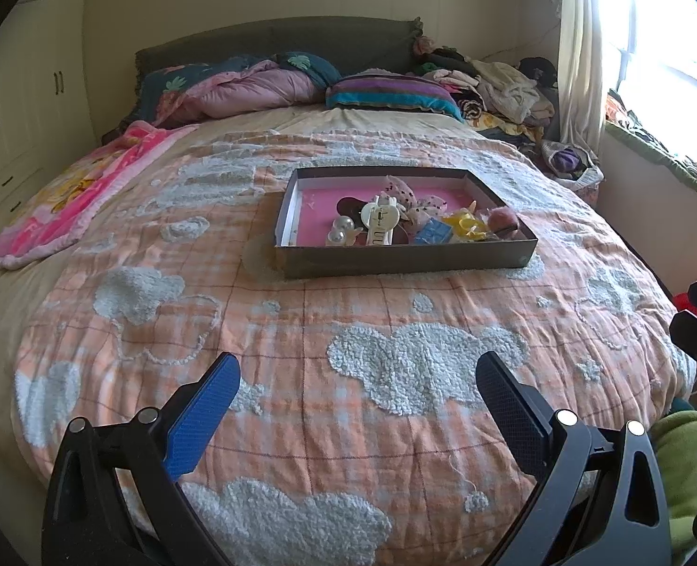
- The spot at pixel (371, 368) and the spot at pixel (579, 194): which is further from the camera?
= spot at pixel (579, 194)
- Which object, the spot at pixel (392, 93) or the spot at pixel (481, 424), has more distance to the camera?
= spot at pixel (392, 93)
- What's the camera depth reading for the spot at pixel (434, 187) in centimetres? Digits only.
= 46.6
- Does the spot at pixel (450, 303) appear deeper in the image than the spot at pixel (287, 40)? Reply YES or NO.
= NO
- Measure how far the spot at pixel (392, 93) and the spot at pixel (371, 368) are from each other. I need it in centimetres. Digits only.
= 122.9
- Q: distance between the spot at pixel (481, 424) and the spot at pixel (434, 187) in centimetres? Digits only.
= 39.5
